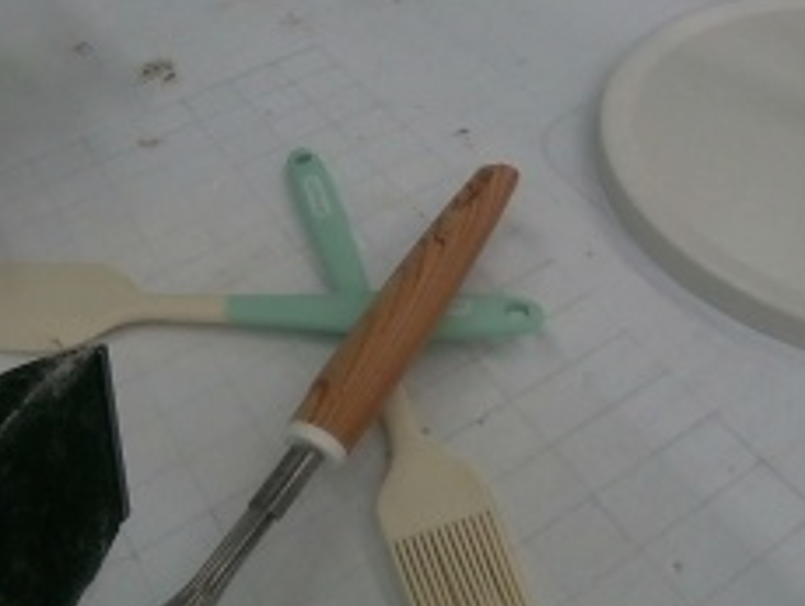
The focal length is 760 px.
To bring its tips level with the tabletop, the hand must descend 11.0 cm.
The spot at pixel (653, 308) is 0.0 cm above the tabletop.
